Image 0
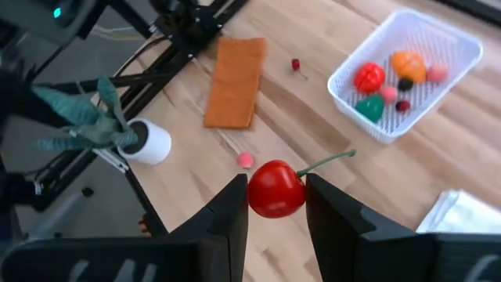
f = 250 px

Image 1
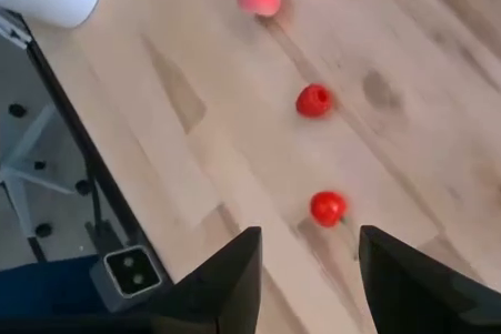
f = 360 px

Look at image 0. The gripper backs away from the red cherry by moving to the left.
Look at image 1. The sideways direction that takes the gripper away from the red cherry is left.
